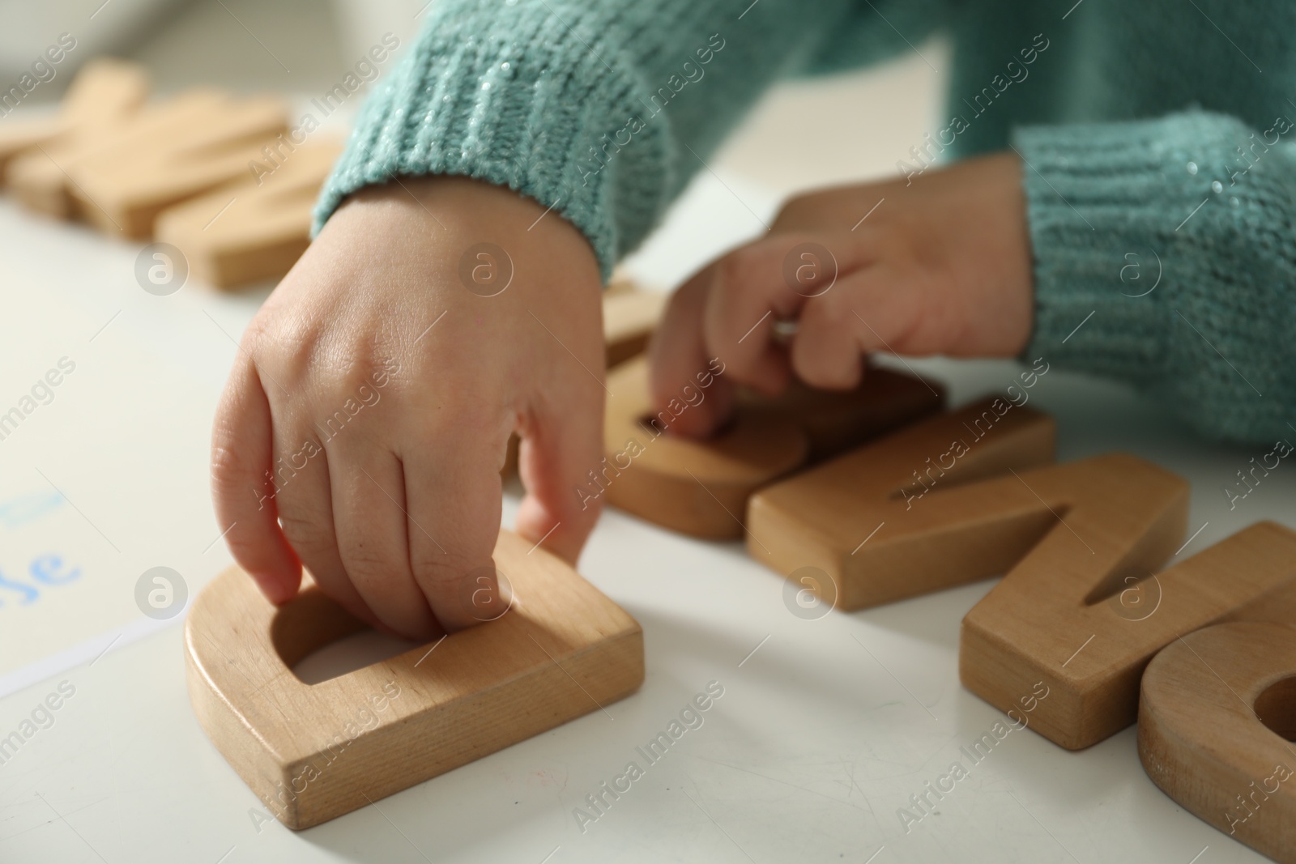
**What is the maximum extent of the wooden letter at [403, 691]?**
approximately 8.1 cm

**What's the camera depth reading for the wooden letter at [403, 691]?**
approximately 30.8 cm

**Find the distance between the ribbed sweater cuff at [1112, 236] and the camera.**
approximately 38.0 cm

